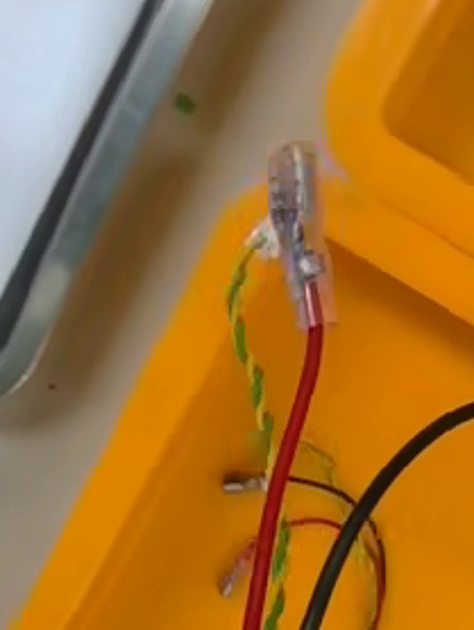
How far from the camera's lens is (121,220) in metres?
0.323

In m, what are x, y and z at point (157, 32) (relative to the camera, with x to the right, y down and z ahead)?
(-0.023, -0.082, 0.281)

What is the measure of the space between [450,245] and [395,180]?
0.022 metres

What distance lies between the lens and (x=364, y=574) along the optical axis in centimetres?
32.4

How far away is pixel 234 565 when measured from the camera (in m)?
0.329

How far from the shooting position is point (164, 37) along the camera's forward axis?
0.281 metres

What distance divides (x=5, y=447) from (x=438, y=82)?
0.201 m

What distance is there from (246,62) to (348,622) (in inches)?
7.97

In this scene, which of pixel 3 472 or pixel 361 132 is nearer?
pixel 361 132

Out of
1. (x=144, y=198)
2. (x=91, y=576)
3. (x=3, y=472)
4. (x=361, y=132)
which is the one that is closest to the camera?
(x=361, y=132)

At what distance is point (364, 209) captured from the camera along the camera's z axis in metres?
0.244

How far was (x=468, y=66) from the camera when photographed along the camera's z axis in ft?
0.971

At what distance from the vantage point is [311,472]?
1.056ft

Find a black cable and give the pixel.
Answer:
(463, 415)

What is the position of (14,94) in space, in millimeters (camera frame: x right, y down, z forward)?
(-74, -73, 317)

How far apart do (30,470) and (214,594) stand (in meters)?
0.086

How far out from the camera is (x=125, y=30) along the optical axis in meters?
0.309

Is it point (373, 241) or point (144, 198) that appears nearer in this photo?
point (373, 241)
